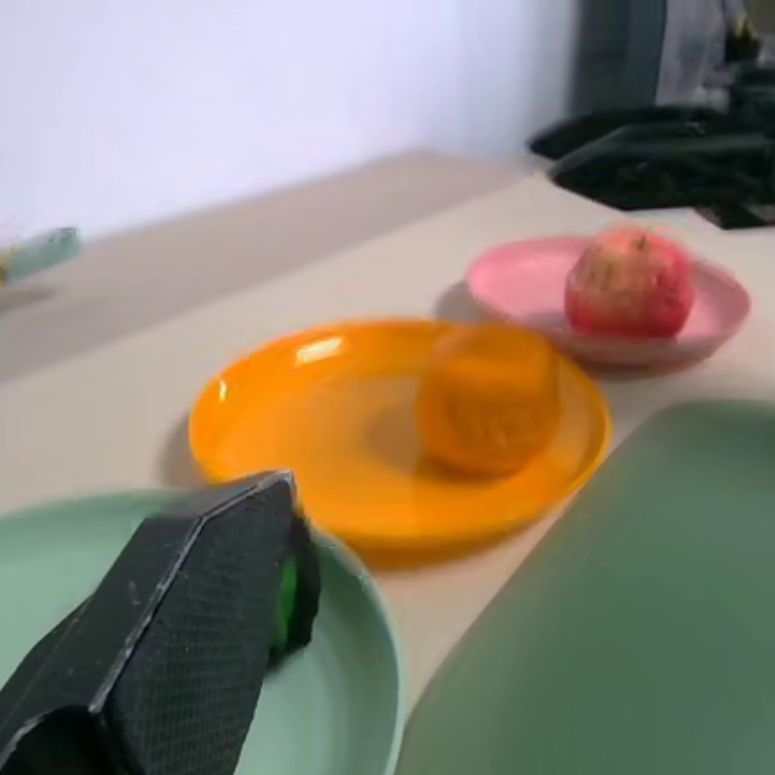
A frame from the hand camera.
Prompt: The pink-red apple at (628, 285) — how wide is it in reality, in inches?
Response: Approx. 3.0 inches

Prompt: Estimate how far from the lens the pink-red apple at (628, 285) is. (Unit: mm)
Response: Approx. 404 millimeters

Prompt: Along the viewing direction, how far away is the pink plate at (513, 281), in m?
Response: Approx. 0.520 meters

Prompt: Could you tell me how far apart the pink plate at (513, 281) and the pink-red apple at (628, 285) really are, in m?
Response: Approx. 0.133 meters

